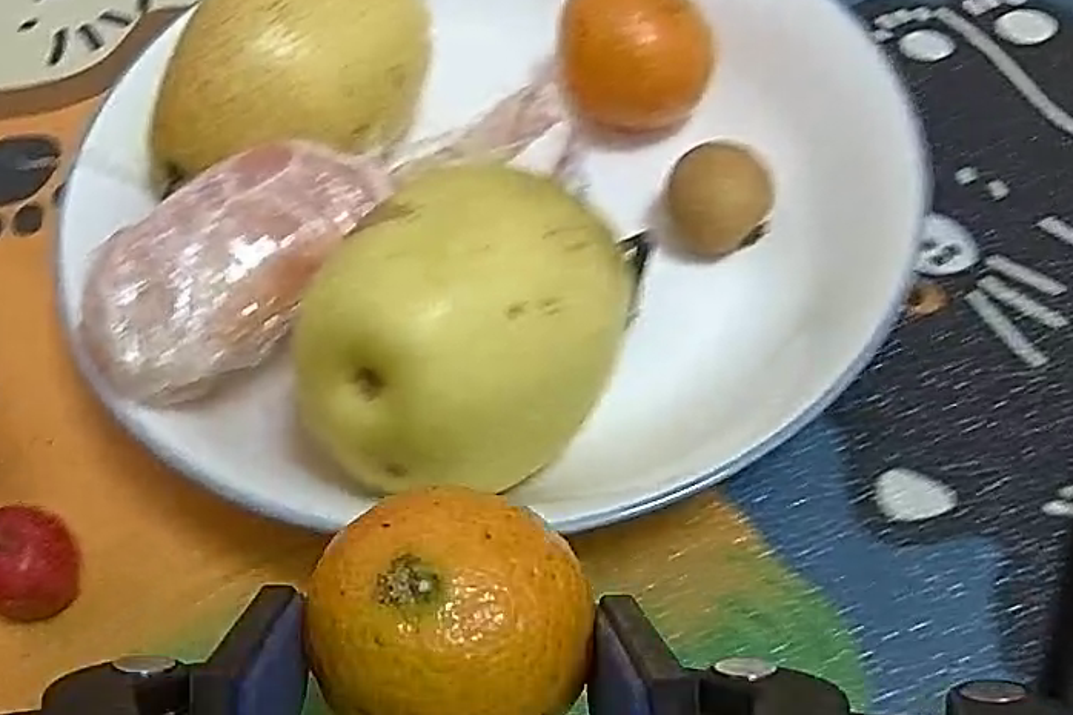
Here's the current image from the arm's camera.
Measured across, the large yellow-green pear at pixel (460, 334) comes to 7 cm.
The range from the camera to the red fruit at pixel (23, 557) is 24 cm.
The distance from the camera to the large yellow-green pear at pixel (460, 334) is 20 cm.
